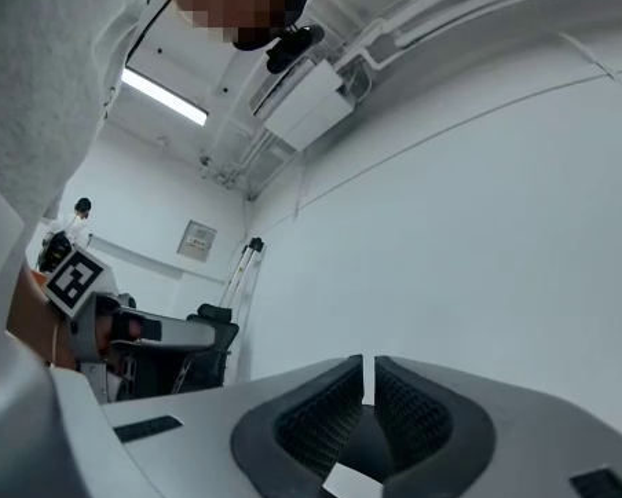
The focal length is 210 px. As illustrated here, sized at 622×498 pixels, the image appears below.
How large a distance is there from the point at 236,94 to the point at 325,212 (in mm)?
2029

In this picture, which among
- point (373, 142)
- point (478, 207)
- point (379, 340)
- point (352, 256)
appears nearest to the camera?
point (478, 207)

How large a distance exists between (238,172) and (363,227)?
2.692 metres

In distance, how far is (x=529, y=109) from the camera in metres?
0.551

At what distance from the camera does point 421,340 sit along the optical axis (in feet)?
2.329

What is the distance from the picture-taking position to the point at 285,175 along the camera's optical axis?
9.484 ft

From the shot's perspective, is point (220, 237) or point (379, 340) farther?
point (220, 237)

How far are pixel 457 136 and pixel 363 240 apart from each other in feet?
2.675

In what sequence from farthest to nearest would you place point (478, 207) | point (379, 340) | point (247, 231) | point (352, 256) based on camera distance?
point (247, 231)
point (352, 256)
point (379, 340)
point (478, 207)

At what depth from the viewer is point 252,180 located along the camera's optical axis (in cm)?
340.1

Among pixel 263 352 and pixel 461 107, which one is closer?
pixel 461 107

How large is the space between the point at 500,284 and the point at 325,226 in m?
1.251

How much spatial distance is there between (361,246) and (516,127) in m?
1.062

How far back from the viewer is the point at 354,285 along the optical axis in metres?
1.140

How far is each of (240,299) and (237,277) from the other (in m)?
0.449

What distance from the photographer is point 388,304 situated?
0.905 meters

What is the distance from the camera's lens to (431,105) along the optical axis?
1.142m

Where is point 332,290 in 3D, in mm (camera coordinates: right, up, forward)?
(127, -261, 1280)

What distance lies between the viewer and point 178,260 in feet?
9.842

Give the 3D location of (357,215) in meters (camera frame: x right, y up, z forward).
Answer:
(0.300, 0.226, 1.348)

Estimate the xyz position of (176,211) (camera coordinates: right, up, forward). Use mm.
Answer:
(-2096, 574, 3112)

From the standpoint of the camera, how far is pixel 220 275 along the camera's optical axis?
3.243 metres

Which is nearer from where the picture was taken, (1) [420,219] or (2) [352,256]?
(1) [420,219]
